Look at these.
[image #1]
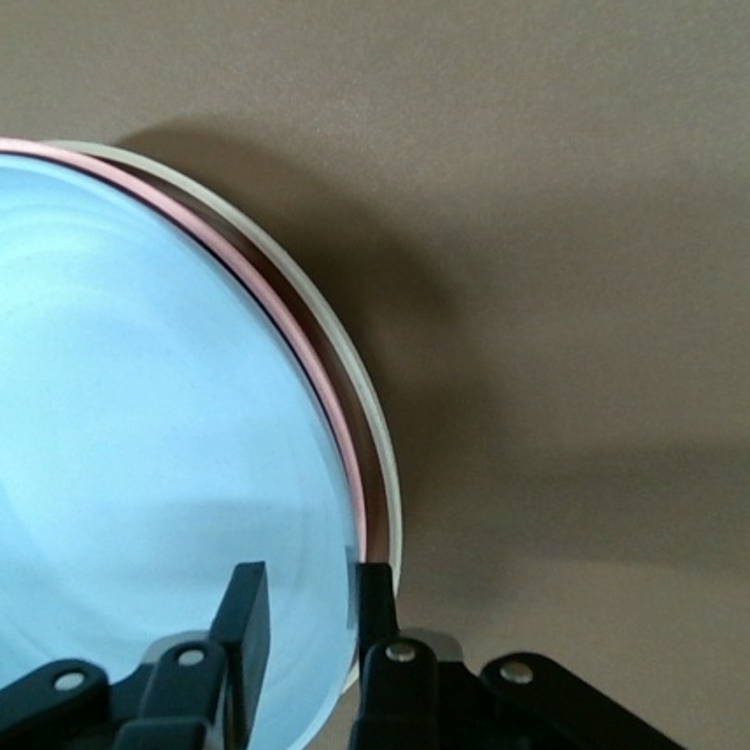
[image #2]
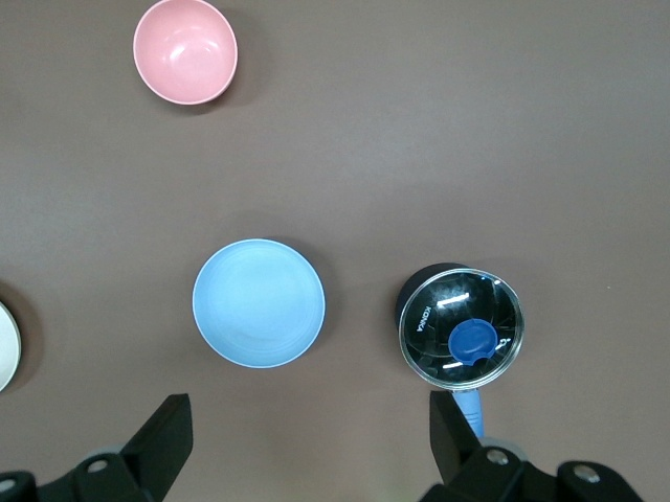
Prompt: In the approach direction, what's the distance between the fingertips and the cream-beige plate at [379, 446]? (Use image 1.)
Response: That'd be 0.8 centimeters.

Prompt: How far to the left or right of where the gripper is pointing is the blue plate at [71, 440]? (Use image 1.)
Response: Roughly 7.8 centimeters left.

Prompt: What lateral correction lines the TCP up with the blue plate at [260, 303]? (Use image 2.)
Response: 9.7 centimeters left, approximately.

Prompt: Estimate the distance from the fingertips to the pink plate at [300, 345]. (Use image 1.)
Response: About 6.3 centimeters.

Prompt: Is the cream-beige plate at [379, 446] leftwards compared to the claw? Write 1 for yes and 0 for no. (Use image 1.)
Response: 0

